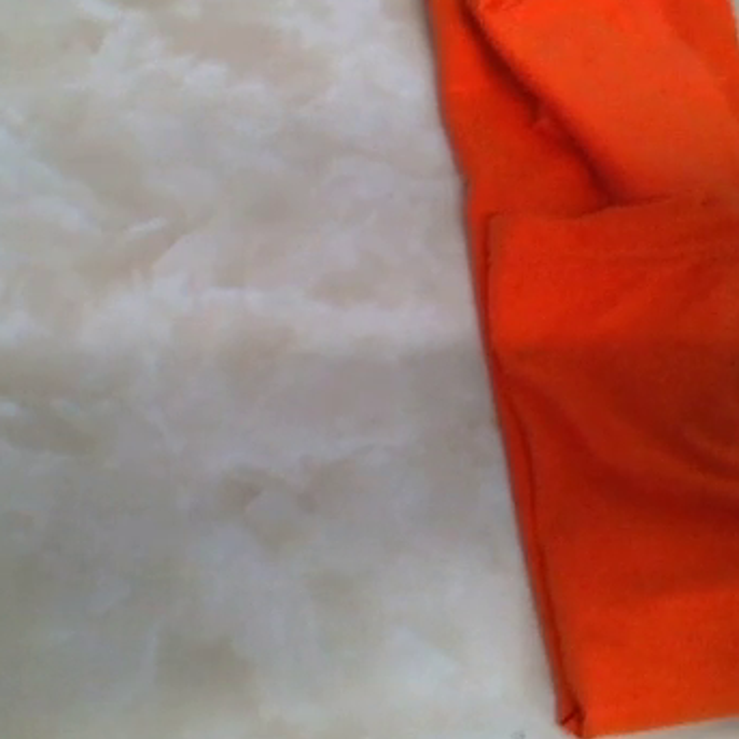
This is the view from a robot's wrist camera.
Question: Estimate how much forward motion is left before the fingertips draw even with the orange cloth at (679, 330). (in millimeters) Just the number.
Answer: 225

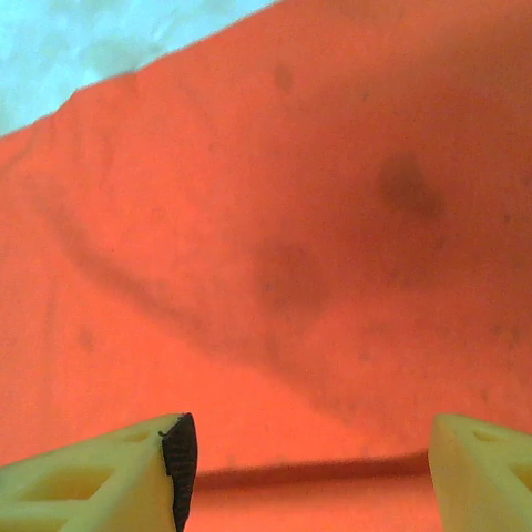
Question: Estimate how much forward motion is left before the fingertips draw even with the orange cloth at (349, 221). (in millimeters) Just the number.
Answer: 95

